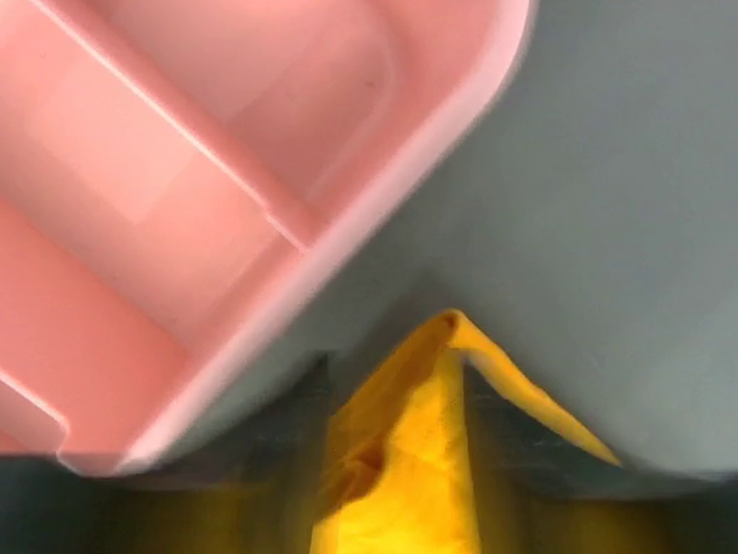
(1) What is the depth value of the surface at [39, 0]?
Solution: Approx. 160 mm.
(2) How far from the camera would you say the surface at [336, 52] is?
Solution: Approx. 164 mm.
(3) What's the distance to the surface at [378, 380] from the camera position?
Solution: Approx. 179 mm.
